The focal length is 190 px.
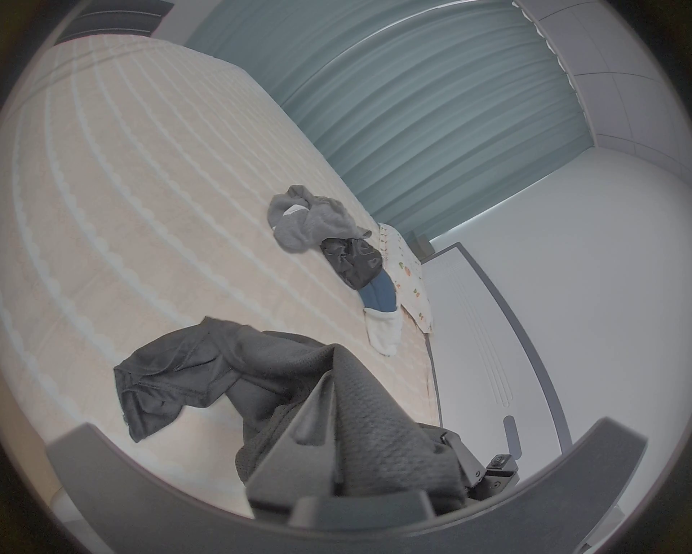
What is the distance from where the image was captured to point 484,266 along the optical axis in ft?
3.188

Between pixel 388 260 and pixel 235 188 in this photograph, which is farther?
pixel 388 260

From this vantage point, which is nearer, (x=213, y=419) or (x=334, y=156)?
(x=213, y=419)

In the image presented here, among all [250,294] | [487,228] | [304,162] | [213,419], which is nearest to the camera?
[213,419]

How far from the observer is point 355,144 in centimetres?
126.8

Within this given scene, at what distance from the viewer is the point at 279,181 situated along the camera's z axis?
481mm

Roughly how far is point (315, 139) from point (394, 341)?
1.544 metres

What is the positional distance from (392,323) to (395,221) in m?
1.328

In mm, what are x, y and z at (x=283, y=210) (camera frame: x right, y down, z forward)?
(-139, -150, 400)

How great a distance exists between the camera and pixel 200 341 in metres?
0.169

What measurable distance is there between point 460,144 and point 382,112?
65.1 cm

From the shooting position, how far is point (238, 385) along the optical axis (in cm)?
17.8

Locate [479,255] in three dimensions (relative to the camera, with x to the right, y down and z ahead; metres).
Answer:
(0.883, -0.140, 1.064)

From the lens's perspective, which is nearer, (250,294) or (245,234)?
(250,294)

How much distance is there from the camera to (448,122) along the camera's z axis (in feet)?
3.429

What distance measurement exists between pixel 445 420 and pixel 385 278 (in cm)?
58.6

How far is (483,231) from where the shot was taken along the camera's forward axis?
119.0 centimetres

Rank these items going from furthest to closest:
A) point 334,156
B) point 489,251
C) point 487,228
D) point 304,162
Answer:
point 334,156, point 487,228, point 489,251, point 304,162

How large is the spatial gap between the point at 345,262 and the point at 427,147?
1.336 meters

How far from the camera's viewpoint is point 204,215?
0.814 ft

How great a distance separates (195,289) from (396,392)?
1.711 feet

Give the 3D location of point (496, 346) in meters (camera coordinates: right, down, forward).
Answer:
(0.623, 0.290, 0.610)

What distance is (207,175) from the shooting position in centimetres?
27.8
